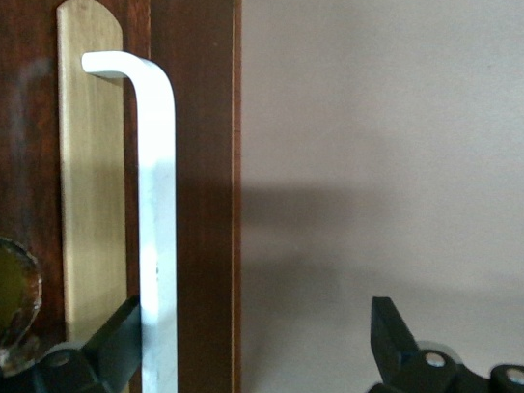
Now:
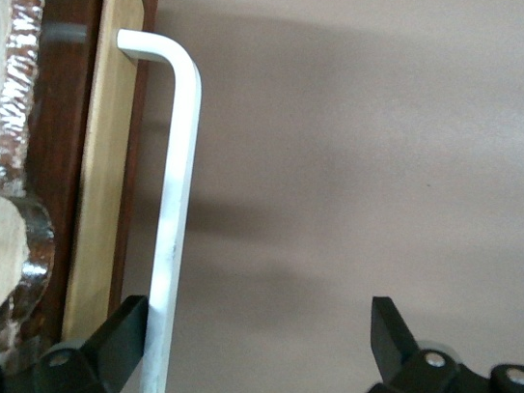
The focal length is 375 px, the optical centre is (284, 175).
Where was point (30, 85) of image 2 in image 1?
moved
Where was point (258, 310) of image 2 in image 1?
[470, 329]
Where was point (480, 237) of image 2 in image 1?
out of view
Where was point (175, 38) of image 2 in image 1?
[338, 29]
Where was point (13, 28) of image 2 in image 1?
moved
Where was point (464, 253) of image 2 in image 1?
out of view
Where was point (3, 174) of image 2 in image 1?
moved
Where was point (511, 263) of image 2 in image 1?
out of view
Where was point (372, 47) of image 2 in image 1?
out of view
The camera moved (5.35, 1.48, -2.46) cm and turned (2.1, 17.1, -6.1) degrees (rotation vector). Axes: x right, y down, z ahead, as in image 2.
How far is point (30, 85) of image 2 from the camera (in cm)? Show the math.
Match in image 1: it moved, so can't triangulate
Depth by eye ≈ 11.0 cm
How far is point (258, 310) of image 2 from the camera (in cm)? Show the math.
Match in image 1: (470, 329)
Lens distortion: small
With the camera's turn undone = (470, 329) rotated by (-2.1, -17.1, 6.1) degrees = (331, 343)
Parallax in x = 331 - 258 = 73 px
Pixels from centre = 331 - 284 = 47 px
Depth = (focal length * move right - pixels from centre * move ahead) / parallax = (375 * 5.35 - 47 * (-2.46)) / 73 = (2006.25 - (-115.62)) / 73 = 2121.87 / 73 = 29.1 cm
